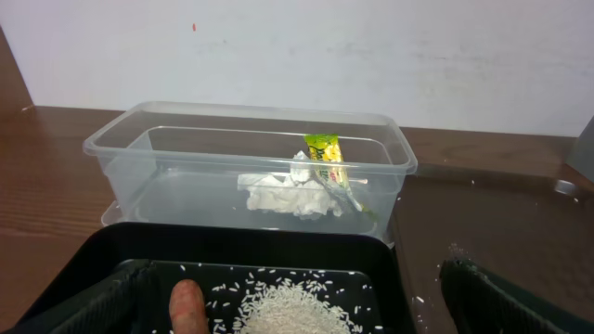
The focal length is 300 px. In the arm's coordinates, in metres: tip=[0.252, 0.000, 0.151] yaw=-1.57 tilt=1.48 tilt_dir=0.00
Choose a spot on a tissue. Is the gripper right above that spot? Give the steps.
Tissue: at (282, 193)
Where the gripper would land: below the picture
Gap right in the picture ≈ -0.009 m
Gap up in the picture ≈ 0.174 m
Picture right, in the arm's axes = (cos(yaw), sin(yaw)) = (cos(-1.57), sin(-1.57)) = (0.001, -1.000)
Picture up, in the arm's axes = (-sin(yaw), cos(yaw)) = (1.000, 0.001)
Move = gap right × picture right + gap up × picture up = -0.009 × (0.001, -1.000) + 0.174 × (1.000, 0.001) = (0.174, 0.009) m
New position = tip + move = (0.252, 0.000) + (0.174, 0.009) = (0.426, 0.009) m
Distance to move = √(0.174² + 0.009²) = 0.174 m
Lined up (within 0.02 m)? 0.174 ≥ 0.02, so no
